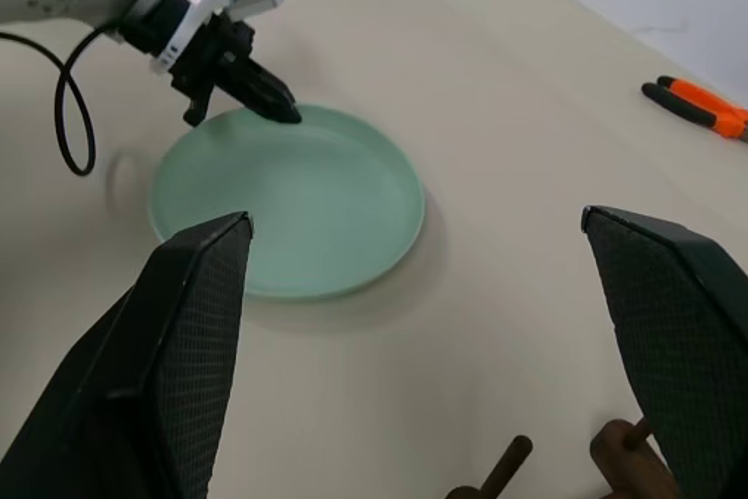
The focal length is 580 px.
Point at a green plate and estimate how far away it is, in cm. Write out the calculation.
Location: (328, 188)
Endpoints: (151, 202), (424, 202)
Size in pixels = 424 - 151 = 273 px
Actual size ≈ 18.9 cm
Depth = focal length · actual size / size in pixels = 580 · 18.9 / 273 = 40.2 cm
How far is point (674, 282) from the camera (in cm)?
7.5
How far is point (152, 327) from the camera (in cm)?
6.6
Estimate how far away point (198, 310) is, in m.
0.074
